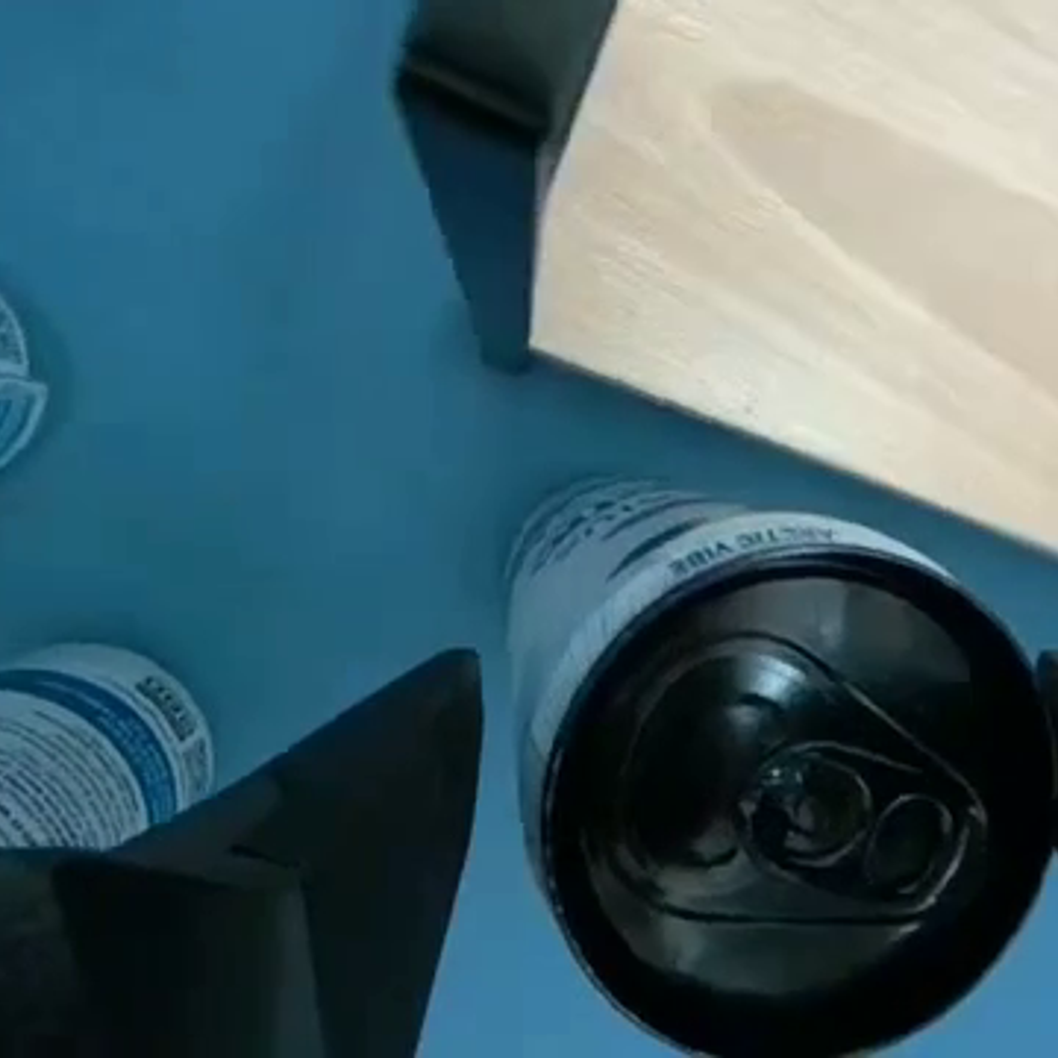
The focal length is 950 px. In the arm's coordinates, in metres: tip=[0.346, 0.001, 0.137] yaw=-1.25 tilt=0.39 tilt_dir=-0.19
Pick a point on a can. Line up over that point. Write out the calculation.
Can: at (792, 753)
Spot straight below the gripper: (765, 695)
Error right in the picture ≈ -0.003 m
Error up in the picture ≈ -0.002 m
Picture right, in the arm's axes = (cos(yaw), sin(yaw)) = (cos(-1.25), sin(-1.25)) = (0.315, -0.949)
Picture up, in the arm's axes = (-sin(yaw), cos(yaw)) = (0.949, 0.315)
Move = error right * picture right + error up * picture up = -0.003 * (0.315, -0.949) + (-0.002) * (0.949, 0.315) = (-0.003, 0.002) m
New position = tip + move = (0.346, 0.001) + (-0.003, 0.002) = (0.343, 0.003) m
Length of the move = sqrt((-0.003)^2 + 0.002^2) = 0.004 m
Lined up already (within 0.02 m)? 0.004 < 0.02, so yes
